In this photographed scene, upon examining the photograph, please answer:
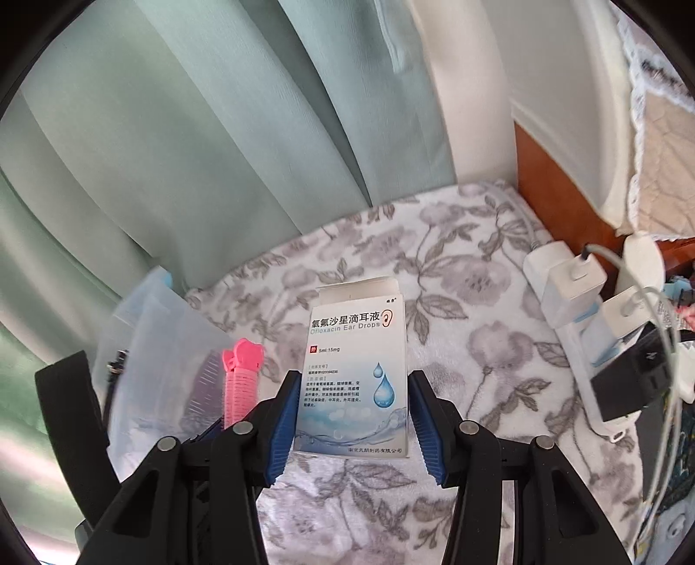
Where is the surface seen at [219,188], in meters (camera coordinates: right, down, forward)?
(-0.178, -0.154, 0.294)

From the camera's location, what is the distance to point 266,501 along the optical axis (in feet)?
0.708

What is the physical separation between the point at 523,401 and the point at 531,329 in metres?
0.067

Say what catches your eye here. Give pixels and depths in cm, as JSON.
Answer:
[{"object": "white power strip", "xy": [577, 353], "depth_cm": 15.2}]

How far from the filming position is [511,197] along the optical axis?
28.5cm

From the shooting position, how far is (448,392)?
8.22 inches

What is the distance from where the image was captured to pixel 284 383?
0.103 metres

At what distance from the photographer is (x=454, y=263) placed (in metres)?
0.273

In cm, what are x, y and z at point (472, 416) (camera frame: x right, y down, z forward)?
(9.7, 9.1, 18.9)

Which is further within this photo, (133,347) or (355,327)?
(133,347)

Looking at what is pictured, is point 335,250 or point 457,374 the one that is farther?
point 335,250

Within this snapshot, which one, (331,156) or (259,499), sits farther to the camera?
(331,156)

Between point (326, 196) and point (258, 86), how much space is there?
17.4 cm

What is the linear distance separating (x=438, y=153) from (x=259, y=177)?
0.779 ft

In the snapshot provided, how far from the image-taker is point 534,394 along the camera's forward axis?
173 mm

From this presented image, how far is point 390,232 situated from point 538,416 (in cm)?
27.5

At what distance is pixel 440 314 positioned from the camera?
25.0 cm

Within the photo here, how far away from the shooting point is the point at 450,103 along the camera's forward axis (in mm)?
243
